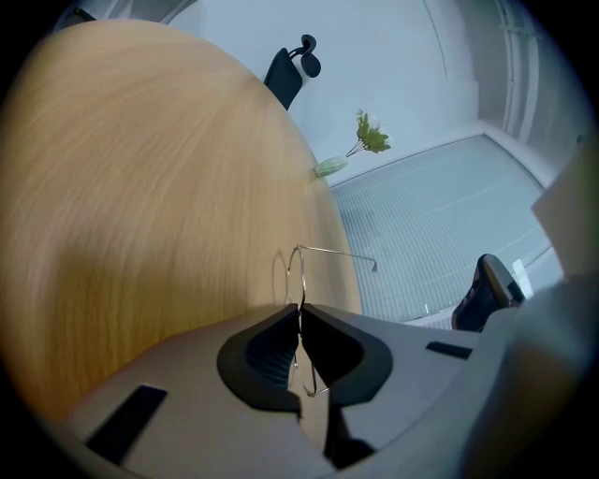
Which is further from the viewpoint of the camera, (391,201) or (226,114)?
(391,201)

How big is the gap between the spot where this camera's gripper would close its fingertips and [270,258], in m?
0.06

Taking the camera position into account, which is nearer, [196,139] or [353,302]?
[196,139]

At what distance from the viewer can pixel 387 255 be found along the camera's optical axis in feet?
2.31

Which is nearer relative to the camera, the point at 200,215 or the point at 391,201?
the point at 200,215

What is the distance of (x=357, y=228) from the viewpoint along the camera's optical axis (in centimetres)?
88.4

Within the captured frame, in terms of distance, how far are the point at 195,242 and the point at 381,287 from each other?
790 millimetres

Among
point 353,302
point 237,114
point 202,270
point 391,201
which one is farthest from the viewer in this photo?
point 391,201

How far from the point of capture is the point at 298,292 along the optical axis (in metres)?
0.16

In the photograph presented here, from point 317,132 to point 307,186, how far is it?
3.379ft

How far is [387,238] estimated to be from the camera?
29.38 inches

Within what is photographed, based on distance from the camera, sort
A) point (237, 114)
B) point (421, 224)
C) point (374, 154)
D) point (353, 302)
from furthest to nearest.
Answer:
point (374, 154)
point (421, 224)
point (353, 302)
point (237, 114)

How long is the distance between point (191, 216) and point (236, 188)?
0.06 meters

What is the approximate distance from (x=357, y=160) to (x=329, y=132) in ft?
1.11

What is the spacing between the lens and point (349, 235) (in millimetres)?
890

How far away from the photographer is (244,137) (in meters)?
0.16

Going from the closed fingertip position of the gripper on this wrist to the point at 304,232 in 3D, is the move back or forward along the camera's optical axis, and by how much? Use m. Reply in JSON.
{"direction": "forward", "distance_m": 0.129}

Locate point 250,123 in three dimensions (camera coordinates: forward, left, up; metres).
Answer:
(0.183, 0.078, 0.181)

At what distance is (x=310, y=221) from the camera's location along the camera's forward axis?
28.2cm

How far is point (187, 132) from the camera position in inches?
3.23

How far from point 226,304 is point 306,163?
466 mm

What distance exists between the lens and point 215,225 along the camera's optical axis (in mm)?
92

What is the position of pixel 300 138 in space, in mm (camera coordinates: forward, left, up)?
(519, -8, 405)

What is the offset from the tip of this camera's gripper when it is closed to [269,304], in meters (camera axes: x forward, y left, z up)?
(0.005, 0.034, -0.007)

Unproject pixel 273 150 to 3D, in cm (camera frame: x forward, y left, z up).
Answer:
(22.9, 4.6, 15.5)

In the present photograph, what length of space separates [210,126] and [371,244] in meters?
0.87

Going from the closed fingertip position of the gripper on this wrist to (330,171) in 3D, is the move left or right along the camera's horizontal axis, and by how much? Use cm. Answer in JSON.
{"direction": "right", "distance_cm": 11.0}
